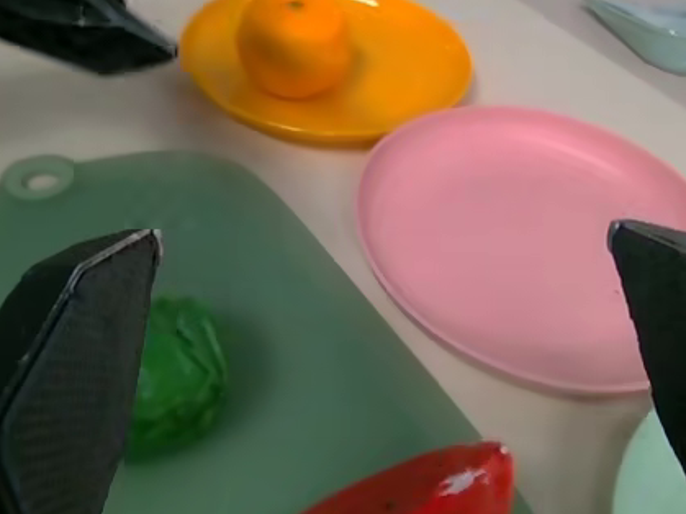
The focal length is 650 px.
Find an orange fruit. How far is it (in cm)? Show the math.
Location: (293, 40)
Edges: (236, 42), (351, 42)
Size in the image = 351 - 236 = 115 px
True size ≈ 7.1 cm
Depth = focal length · true size / size in the image = 650 · 7.1 / 115 = 40.1 cm
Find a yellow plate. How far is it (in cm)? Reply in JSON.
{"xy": [416, 74], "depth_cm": 45.1}
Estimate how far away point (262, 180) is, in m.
0.356
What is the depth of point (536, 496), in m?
0.238
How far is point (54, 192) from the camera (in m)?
0.328
